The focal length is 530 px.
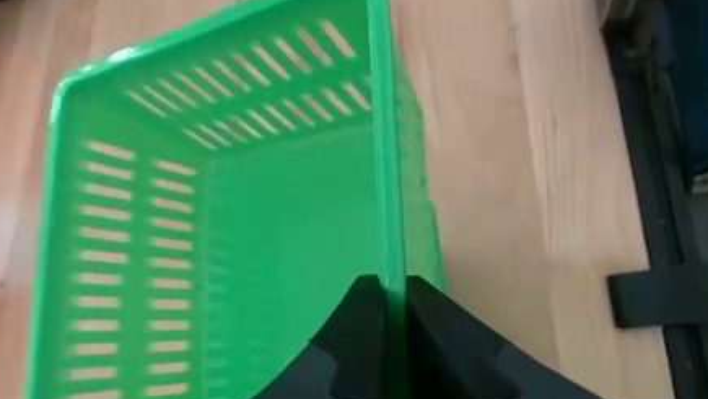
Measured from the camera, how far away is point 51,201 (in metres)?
0.156

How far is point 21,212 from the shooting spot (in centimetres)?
39.0

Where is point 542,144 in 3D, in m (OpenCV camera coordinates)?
(0.102, -0.030, 0.287)

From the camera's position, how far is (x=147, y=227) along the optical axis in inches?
6.99

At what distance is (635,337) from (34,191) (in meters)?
0.408

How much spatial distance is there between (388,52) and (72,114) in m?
0.106

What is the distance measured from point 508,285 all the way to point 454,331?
8.07 inches

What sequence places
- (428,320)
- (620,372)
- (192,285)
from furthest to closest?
(620,372)
(192,285)
(428,320)

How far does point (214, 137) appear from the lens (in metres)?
0.184

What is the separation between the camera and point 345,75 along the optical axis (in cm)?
15.5

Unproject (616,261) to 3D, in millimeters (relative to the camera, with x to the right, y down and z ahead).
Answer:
(128, 30, 259)

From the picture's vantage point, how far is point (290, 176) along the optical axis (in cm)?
18.0

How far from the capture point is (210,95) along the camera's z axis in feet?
0.541

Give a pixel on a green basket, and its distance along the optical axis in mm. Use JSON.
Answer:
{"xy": [225, 223], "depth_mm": 187}

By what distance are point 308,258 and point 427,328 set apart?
3.76 inches

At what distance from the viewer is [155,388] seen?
0.170m

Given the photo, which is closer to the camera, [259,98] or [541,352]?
[259,98]

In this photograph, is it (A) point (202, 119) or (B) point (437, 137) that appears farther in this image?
(B) point (437, 137)
